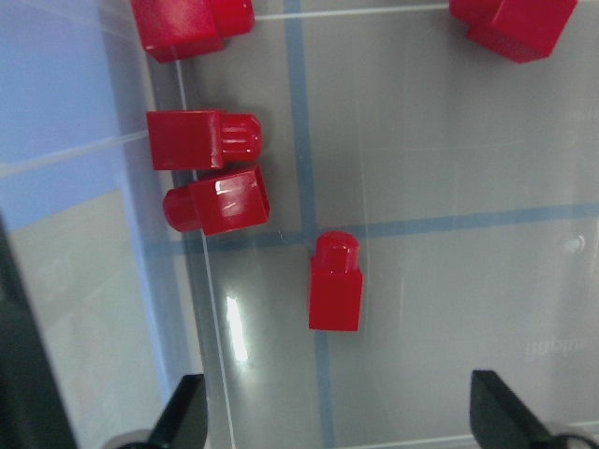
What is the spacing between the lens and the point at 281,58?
0.259 metres

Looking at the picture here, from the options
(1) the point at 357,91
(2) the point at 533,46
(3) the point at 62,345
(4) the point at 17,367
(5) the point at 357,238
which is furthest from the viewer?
(5) the point at 357,238

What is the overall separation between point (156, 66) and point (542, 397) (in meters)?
0.368

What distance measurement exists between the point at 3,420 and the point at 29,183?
0.075 metres

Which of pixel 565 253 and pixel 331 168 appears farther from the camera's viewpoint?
pixel 565 253

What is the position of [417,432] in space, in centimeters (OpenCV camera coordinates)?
(8.8, 16.6, 34.8)

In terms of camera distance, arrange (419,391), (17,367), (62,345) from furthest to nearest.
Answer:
(419,391)
(62,345)
(17,367)

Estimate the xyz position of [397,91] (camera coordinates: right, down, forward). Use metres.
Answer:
(0.055, -0.082, 0.269)

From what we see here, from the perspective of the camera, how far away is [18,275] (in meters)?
0.116

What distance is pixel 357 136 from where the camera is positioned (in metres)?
0.276

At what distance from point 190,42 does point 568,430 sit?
0.391 meters

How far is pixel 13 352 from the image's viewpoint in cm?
11.7

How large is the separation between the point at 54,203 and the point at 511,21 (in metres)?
0.234

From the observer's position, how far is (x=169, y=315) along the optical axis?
273 mm

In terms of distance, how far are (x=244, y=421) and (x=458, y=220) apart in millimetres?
219

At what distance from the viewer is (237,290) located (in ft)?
0.994

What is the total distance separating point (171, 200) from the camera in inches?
10.13

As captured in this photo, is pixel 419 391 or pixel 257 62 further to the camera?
pixel 419 391

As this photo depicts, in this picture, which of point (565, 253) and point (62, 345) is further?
point (565, 253)

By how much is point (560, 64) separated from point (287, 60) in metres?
0.169

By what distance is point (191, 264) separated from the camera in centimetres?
29.5

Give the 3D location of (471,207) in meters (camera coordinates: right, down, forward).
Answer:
(0.111, -0.011, 0.296)

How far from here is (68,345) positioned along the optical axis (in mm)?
165
